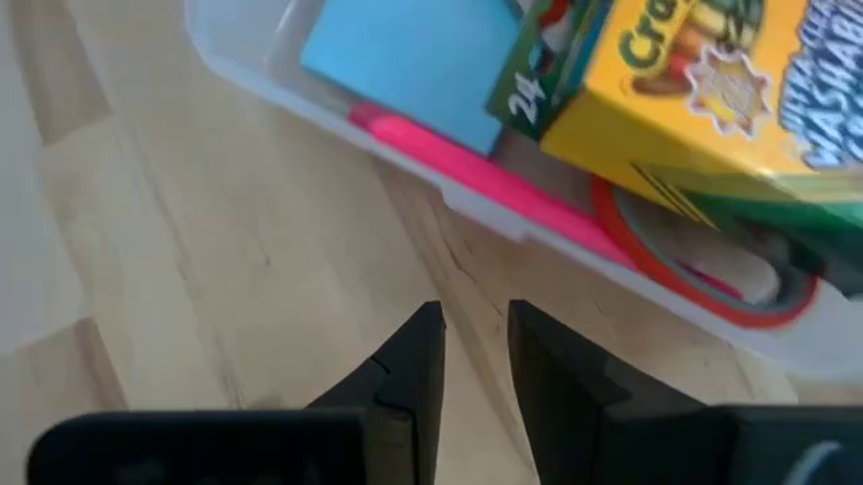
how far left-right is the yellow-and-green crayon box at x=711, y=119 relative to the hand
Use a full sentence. I need to move sideways to line up with the yellow-and-green crayon box, and the move is 0.044 meters to the right.
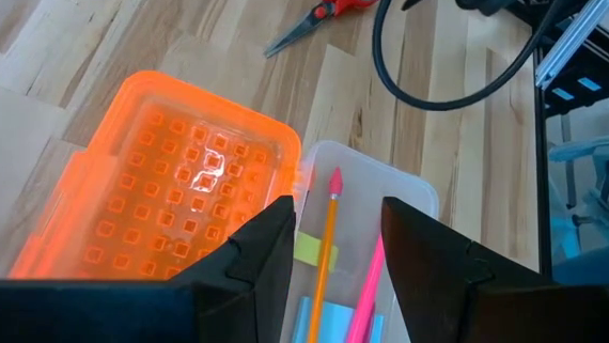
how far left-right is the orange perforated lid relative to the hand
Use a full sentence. I need to move sideways to line up with the orange perforated lid, and the move is 0.106 meters to the left.
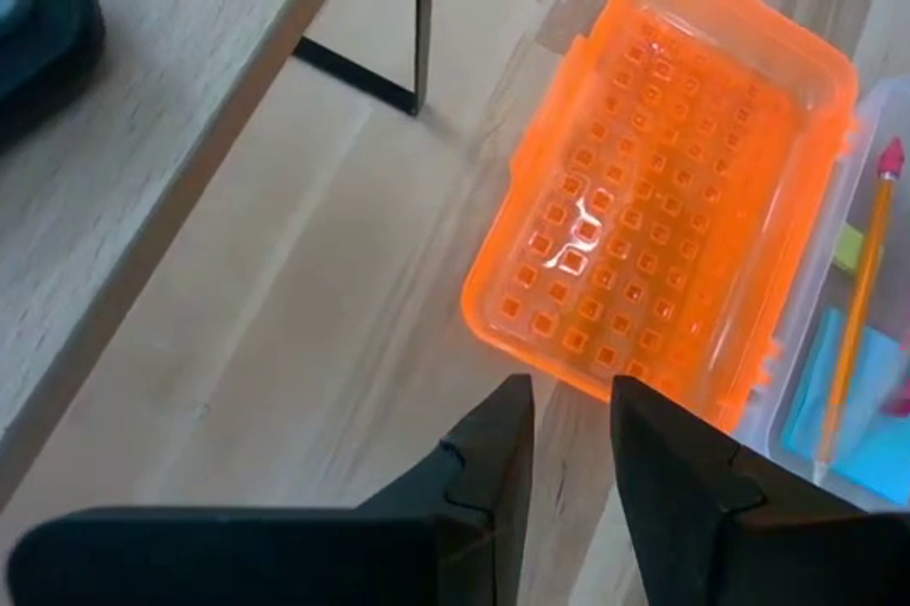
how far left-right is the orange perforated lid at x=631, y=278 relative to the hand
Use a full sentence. I need to move sideways to line up with the orange perforated lid, and the move is 0.039 meters to the right.
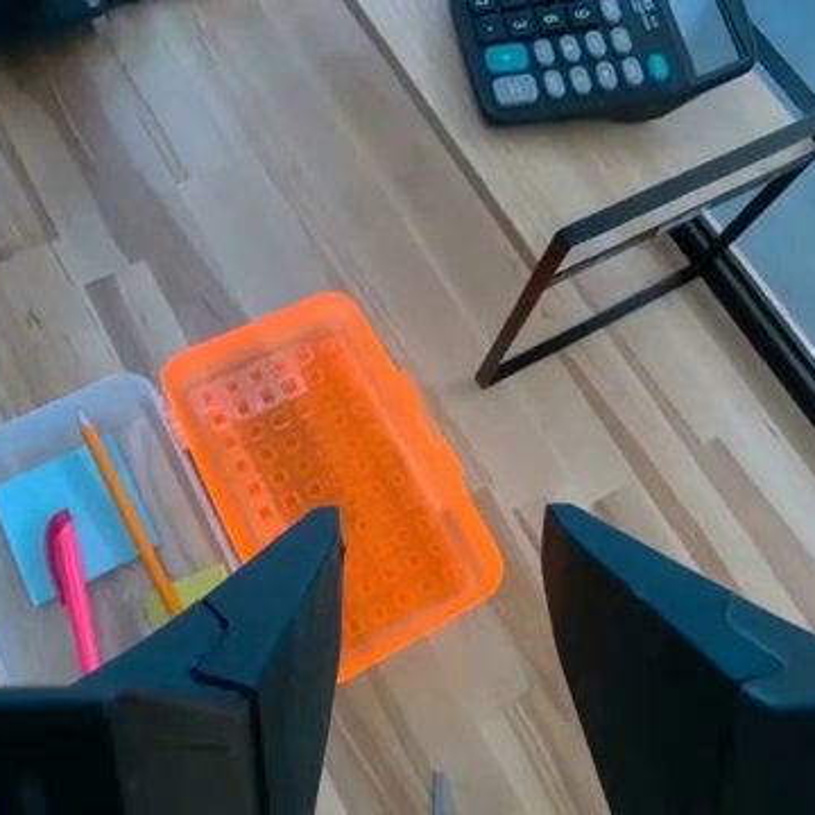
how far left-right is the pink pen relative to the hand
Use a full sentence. I need to move sideways to line up with the pink pen, and the move is 0.194 meters to the left.
